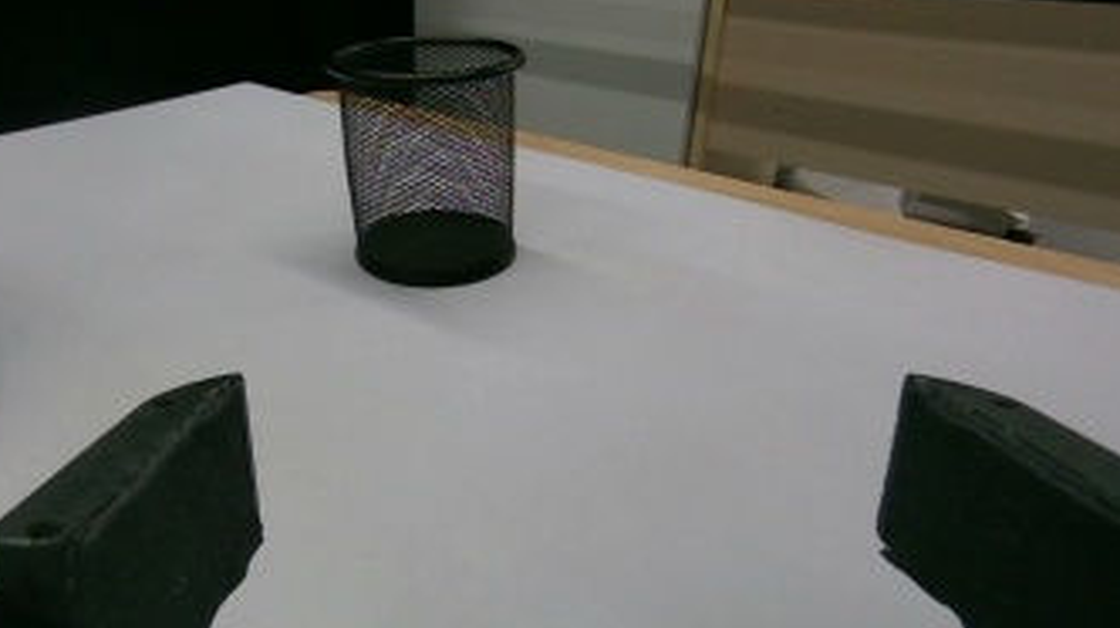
What's the cup's width? (in centimetres) Digits only.

7.8

length the cup please
(in centimetres) Digits only.

12.4

Compute the depth of the cup in camera coordinates. (in centimetres) Digits only.

30.0

